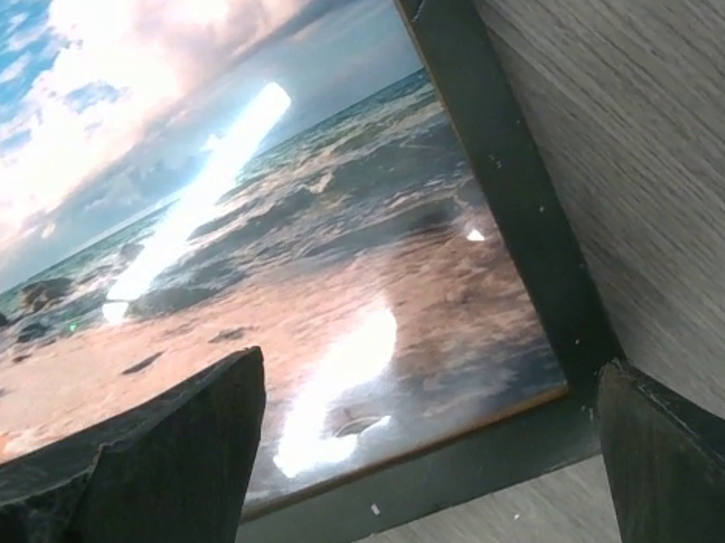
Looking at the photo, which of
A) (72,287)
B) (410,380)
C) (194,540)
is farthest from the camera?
(72,287)

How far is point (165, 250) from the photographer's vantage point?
247 millimetres

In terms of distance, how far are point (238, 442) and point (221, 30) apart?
0.15 m

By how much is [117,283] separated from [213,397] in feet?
0.47

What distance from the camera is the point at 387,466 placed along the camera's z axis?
232 millimetres

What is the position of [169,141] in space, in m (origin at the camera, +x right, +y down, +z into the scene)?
(-0.066, -0.045, 0.242)

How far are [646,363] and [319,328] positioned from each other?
0.11m

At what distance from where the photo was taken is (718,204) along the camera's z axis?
20.0 cm

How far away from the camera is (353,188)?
0.754ft

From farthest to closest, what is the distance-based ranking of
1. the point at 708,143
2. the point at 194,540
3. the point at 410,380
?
the point at 410,380, the point at 708,143, the point at 194,540

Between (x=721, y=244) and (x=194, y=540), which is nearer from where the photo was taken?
(x=194, y=540)

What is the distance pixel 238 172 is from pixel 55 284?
82 millimetres

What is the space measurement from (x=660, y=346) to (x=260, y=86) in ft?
0.52

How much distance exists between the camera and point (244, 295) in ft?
0.79

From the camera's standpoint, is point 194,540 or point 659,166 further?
point 659,166

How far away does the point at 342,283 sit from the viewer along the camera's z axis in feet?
0.76

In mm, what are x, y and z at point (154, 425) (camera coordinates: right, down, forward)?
(-30, 23, 102)

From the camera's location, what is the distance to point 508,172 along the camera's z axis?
8.33 inches

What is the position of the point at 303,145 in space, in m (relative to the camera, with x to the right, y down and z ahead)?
(-0.019, -0.043, 0.232)

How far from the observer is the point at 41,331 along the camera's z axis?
0.26 m

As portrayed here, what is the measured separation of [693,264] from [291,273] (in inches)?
5.27

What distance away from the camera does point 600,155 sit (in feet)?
0.69

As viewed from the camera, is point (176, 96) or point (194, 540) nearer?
point (194, 540)
